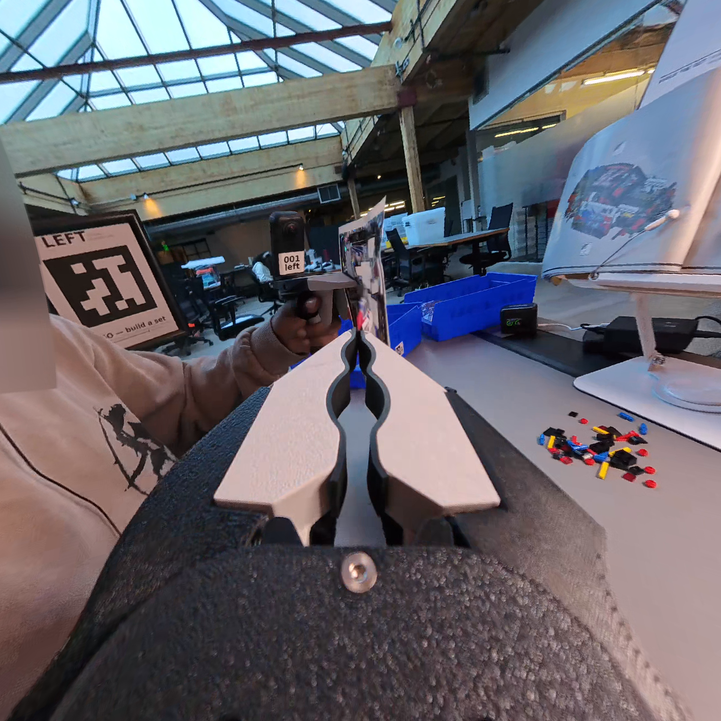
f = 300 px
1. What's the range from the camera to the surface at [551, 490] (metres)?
The camera is 0.067 m from the surface at [551, 490].
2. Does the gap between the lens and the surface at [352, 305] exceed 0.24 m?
yes
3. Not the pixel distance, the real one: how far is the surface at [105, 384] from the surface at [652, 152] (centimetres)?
Approximately 69.4 cm.
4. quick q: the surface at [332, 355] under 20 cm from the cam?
yes
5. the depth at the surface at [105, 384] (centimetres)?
Somewhere near 36.4 cm.
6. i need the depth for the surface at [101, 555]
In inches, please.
Roughly 9.7 in from the viewpoint.
